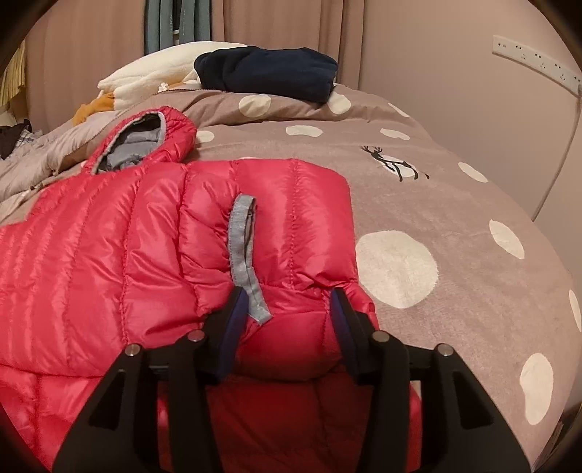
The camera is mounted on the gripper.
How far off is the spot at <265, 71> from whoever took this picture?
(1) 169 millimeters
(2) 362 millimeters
2
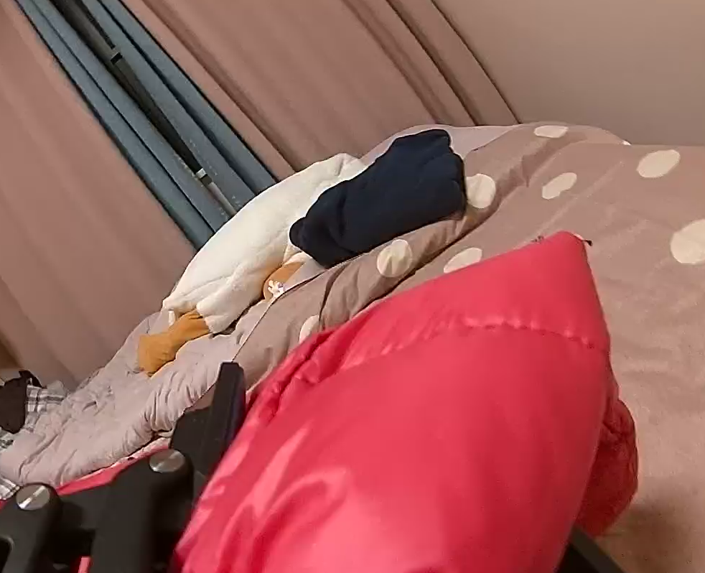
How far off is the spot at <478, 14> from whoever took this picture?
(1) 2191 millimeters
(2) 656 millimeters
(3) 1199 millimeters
3
